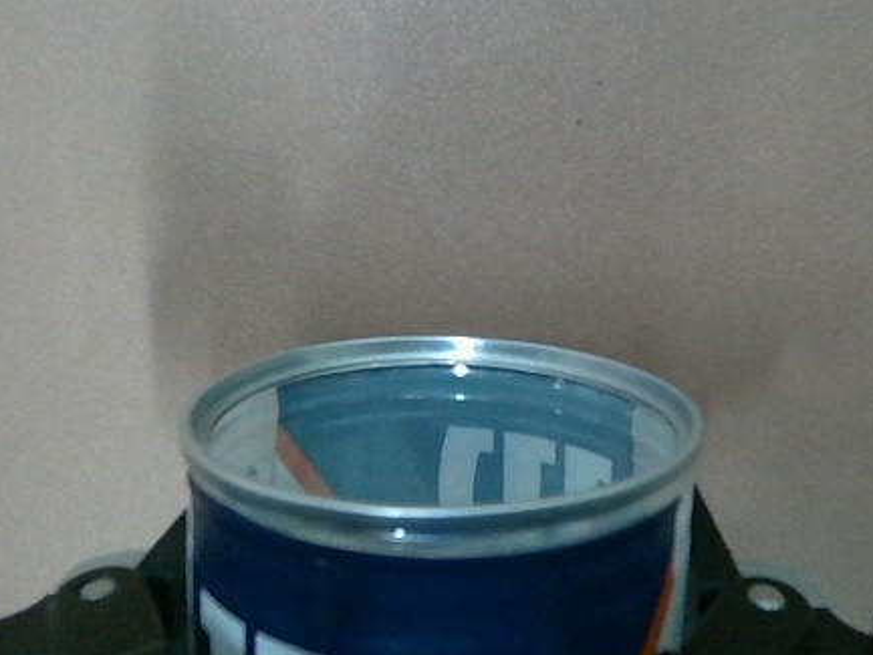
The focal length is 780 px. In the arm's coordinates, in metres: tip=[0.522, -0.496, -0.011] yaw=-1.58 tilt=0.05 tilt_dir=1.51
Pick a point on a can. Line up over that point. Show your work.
Can: pixel (438, 520)
Going straight down, the gripper lands at: (455, 527)
Gap right in the image ≈ 0.009 m (measured in the arm's xy plane; from this camera angle, the point appears left of the landing spot)
Gap up in the image ≈ 0.037 m
Image right, in the arm's axes = (cos(yaw), sin(yaw)) = (cos(-1.58), sin(-1.58)) = (-0.009, -1.000)
Image up, in the arm's axes = (-sin(yaw), cos(yaw)) = (1.000, -0.009)
Move = gap right * image right + gap up * image up = 0.009 * (-0.009, -1.000) + 0.037 * (1.000, -0.009) = (0.037, -0.009) m
Goal = tip + move = (0.522, -0.496) + (0.037, -0.009) = (0.559, -0.505) m
Distance to move = sqrt(0.037^2 + (-0.009)^2) = 0.038 m
Already lined up (within 0.02 m)? 0.038 >= 0.02, so no
